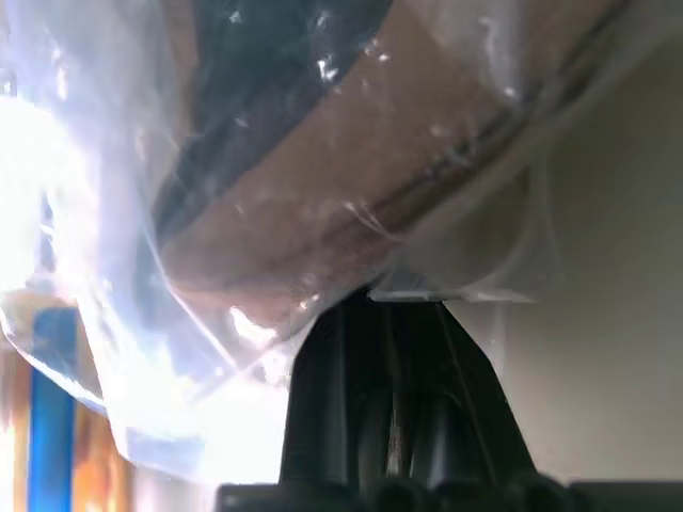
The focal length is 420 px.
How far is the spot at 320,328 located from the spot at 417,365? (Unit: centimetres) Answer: 1.7 cm
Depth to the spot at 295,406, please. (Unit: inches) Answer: 2.4 in
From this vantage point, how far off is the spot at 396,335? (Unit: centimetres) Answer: 6.8 cm
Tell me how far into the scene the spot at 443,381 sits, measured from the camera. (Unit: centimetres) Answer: 6.3 cm
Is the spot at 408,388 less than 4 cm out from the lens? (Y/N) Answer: N
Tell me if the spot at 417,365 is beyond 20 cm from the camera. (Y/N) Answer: N
